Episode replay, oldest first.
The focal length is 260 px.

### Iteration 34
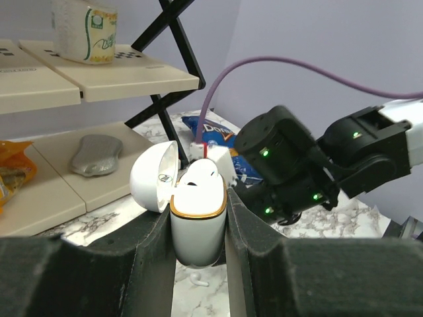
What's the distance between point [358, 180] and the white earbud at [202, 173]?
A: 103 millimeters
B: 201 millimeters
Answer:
B
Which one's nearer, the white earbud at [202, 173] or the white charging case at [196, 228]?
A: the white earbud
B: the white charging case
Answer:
B
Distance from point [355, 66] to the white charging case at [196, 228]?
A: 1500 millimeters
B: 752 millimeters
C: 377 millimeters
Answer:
B
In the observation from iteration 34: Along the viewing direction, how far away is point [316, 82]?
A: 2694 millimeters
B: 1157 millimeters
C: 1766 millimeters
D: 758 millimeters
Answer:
D
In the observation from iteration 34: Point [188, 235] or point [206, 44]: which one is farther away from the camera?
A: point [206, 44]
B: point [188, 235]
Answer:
A

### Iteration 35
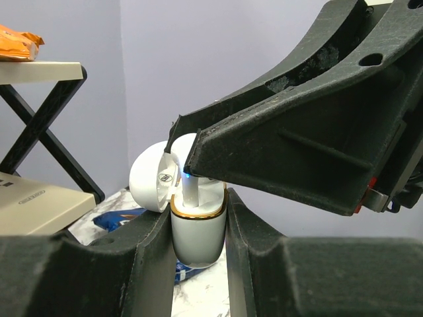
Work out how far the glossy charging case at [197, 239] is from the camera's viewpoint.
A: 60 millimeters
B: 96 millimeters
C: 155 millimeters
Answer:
B
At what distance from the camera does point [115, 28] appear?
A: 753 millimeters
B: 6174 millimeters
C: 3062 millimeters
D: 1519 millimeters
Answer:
A
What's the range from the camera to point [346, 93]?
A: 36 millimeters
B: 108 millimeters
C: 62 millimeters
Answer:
B
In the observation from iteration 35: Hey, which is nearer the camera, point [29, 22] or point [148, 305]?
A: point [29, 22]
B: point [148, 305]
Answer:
B

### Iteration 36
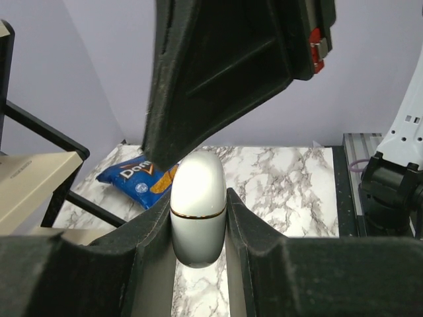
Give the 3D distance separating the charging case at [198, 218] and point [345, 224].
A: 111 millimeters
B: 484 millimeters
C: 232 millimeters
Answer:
B
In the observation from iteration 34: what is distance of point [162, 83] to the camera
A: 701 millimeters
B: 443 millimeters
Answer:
B

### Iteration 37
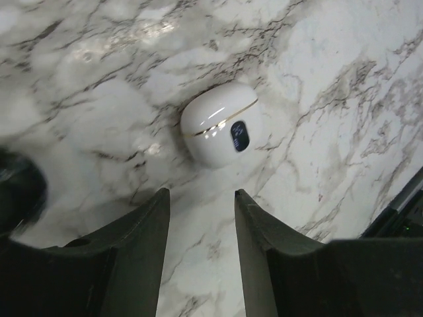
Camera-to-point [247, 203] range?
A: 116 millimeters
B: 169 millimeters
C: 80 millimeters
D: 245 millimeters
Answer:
A
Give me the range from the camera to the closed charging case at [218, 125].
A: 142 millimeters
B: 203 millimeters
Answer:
A
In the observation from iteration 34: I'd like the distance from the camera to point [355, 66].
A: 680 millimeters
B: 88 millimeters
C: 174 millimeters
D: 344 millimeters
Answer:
A
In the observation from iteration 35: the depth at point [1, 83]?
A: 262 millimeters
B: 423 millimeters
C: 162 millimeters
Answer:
A
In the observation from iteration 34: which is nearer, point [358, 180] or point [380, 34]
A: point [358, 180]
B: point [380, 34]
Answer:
A
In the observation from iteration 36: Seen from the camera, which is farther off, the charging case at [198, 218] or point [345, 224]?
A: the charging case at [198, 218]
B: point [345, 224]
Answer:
B
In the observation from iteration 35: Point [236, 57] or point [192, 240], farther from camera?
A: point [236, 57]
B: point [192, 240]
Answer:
A
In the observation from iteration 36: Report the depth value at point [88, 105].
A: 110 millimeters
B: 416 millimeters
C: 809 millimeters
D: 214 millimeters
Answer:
C
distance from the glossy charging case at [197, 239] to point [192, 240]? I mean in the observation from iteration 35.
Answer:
2 millimeters
